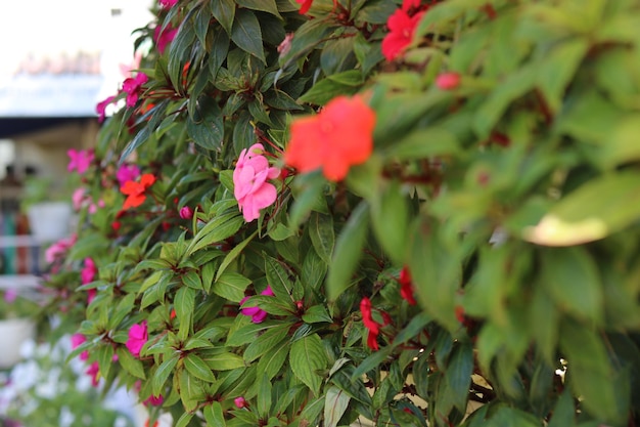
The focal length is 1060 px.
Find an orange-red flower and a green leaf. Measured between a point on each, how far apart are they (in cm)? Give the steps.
Orange-red flower: pixel (332, 138), depth: about 61.1 cm
Green leaf: pixel (433, 271), depth: about 62.3 cm
Gap across the image: about 9.7 cm
Depth gap = 62.3 - 61.1 = 1.2 cm
Distance = sqrt(gap across the image^2 + depth gap^2) = sqrt(9.7^2 + 1.2^2) = 9.8 cm
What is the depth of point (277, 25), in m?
0.949
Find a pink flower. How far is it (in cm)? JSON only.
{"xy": [254, 182], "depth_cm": 84.0}
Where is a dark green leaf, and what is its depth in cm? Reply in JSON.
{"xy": [247, 34], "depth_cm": 91.0}
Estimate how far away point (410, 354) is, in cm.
80.1
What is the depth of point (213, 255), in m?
0.921
